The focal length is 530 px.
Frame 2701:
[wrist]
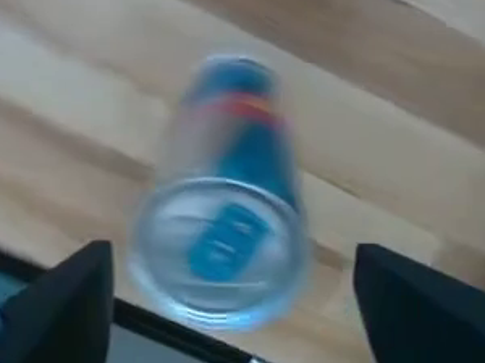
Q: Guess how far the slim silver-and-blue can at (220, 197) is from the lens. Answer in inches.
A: ~5.7 inches
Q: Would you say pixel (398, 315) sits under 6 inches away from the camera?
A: Yes
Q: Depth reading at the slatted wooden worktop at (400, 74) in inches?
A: ~10.2 inches
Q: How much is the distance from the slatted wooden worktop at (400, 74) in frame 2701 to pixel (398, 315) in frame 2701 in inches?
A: ~7.6 inches
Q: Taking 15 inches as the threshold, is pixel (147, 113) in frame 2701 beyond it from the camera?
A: No
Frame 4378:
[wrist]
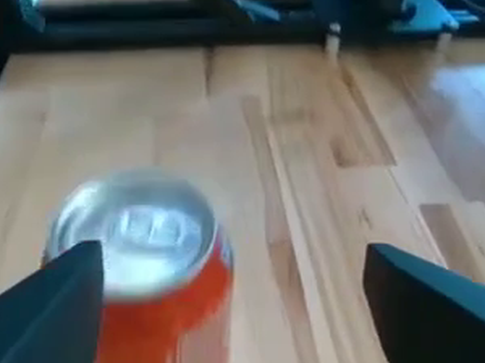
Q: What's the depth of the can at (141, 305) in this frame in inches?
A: ~6.0 inches
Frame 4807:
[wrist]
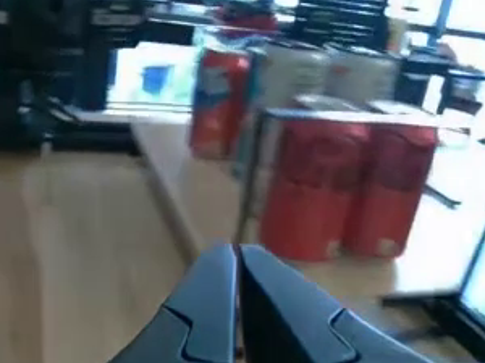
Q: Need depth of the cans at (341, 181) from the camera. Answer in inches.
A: ~15.5 inches
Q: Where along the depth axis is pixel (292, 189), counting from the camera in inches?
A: ~15.2 inches
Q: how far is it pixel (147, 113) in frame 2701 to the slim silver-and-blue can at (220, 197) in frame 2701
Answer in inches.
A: ~5.5 inches
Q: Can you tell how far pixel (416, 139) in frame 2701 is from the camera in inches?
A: ~10.8 inches
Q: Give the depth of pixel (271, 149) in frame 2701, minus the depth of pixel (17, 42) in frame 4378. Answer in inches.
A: -12.2 inches
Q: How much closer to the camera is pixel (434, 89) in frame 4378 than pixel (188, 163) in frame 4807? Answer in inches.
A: 4.9 inches
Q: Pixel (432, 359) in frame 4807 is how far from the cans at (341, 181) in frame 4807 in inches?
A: ~6.0 inches
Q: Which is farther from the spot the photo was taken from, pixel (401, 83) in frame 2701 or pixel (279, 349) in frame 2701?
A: Pixel (279, 349) in frame 2701
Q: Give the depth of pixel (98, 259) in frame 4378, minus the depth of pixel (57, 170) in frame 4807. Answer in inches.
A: -20.6 inches
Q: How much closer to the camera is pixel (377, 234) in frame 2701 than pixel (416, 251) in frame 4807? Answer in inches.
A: 6.5 inches
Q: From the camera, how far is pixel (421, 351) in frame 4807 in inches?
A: ~16.3 inches
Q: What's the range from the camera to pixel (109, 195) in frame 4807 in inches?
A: ~22.7 inches
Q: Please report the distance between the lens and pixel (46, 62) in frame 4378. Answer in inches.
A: ~18.7 inches
